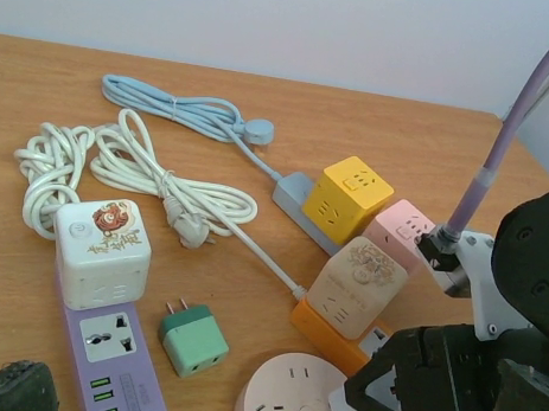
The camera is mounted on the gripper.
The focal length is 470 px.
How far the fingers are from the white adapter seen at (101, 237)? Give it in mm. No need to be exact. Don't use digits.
Two hundred forty-five millimetres.
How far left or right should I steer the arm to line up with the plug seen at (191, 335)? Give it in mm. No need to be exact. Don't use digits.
Sixty-three millimetres to the left.
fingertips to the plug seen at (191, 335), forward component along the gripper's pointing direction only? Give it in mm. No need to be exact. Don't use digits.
Two hundred twelve millimetres.
